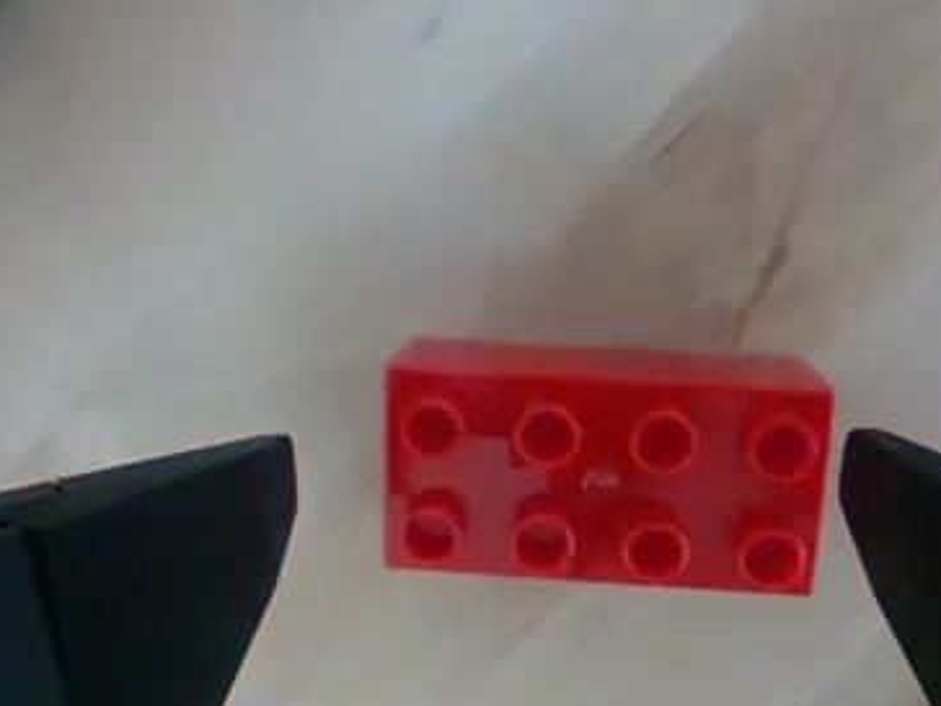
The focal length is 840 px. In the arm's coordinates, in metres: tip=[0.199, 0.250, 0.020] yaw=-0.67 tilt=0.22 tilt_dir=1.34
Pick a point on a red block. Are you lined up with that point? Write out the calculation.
Red block: pixel (595, 464)
Where the gripper would land: (569, 465)
Gap right in the picture ≈ 0.004 m
Gap up in the picture ≈ 0.000 m
Picture right, in the arm's axes = (cos(yaw), sin(yaw)) = (cos(-0.67), sin(-0.67)) = (0.784, -0.621)
Picture up, in the arm's axes = (-sin(yaw), cos(yaw)) = (0.621, 0.784)
Move = gap right × picture right + gap up × picture up = 0.004 × (0.784, -0.621) + 0.000 × (0.621, 0.784) = (0.003, -0.002) m
Goal = tip + move = (0.199, 0.250) + (0.003, -0.002) = (0.202, 0.248) m
Distance to move = √(0.003² + (-0.002)²) = 0.004 m
Lined up (within 0.02 m)? 0.004 < 0.02, so yes
